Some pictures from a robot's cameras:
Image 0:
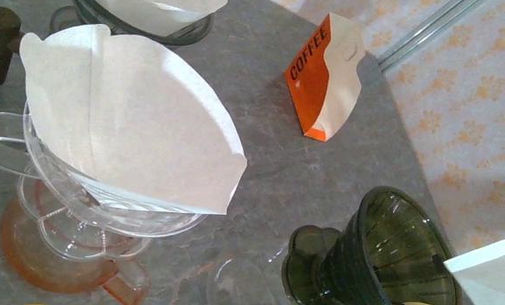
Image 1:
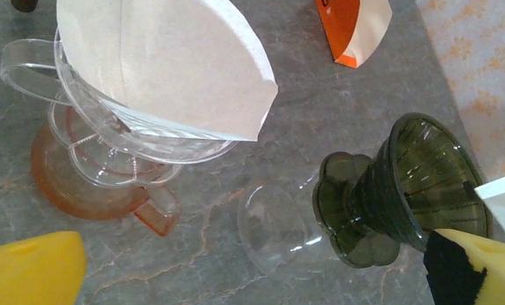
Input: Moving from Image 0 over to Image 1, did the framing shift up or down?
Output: down
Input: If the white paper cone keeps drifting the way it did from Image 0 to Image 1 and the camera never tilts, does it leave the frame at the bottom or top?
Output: top
